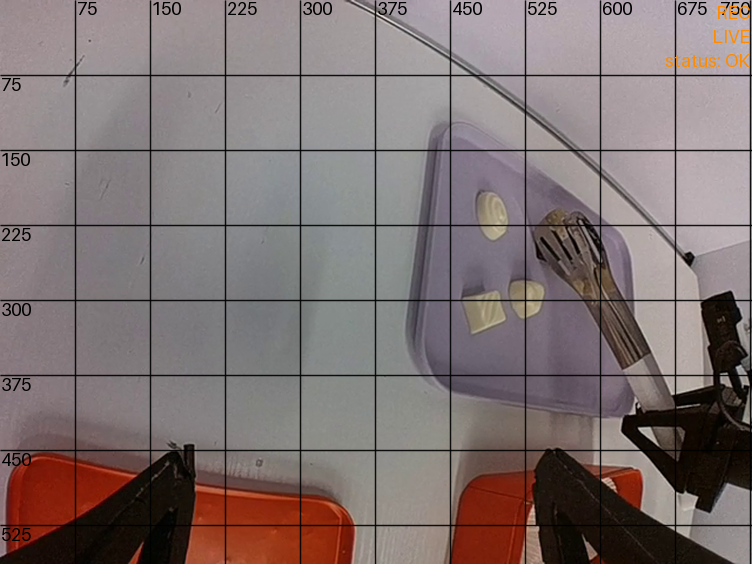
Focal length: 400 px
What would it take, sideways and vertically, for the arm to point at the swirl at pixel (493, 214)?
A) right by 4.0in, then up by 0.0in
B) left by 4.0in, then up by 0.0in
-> A
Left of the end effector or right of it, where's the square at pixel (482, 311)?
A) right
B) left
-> A
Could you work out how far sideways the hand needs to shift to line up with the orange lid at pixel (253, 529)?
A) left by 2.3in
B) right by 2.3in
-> A
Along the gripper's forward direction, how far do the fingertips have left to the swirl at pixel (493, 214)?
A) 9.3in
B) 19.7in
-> A
